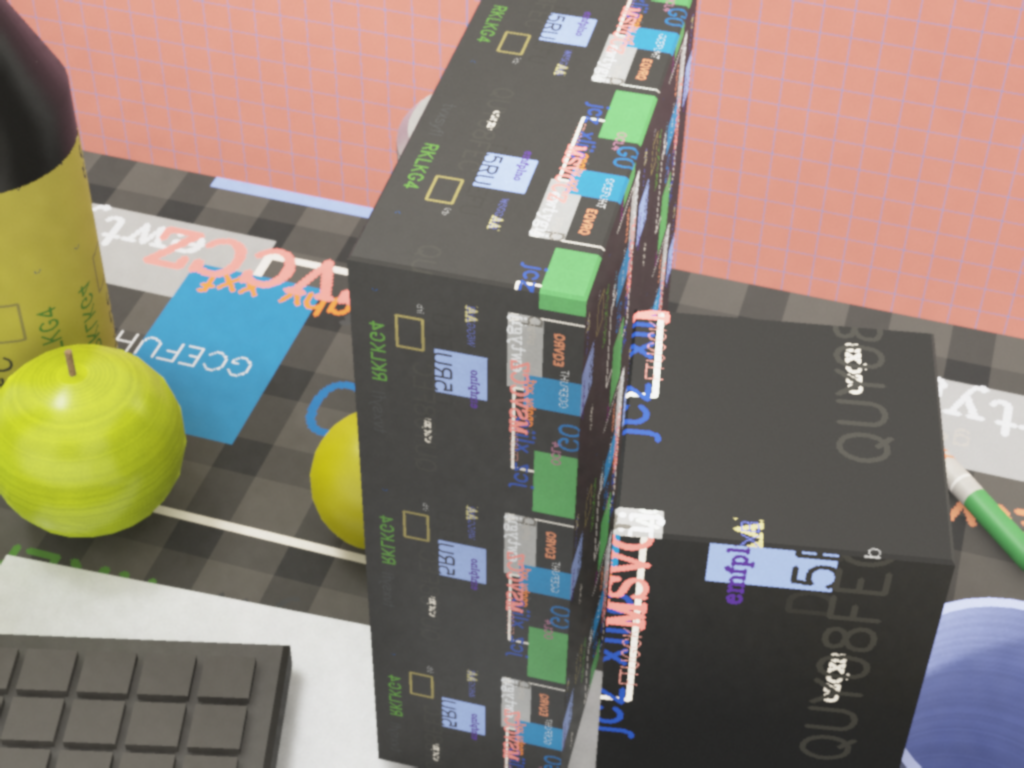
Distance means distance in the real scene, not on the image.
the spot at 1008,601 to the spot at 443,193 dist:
190 mm.
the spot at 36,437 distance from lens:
589 mm.
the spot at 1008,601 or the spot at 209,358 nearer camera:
The spot at 1008,601.
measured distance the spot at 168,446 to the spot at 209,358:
98 mm.
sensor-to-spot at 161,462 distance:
606 mm.
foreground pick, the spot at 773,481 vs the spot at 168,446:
The spot at 773,481.
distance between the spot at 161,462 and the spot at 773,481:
285 mm.
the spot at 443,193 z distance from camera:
444 mm.
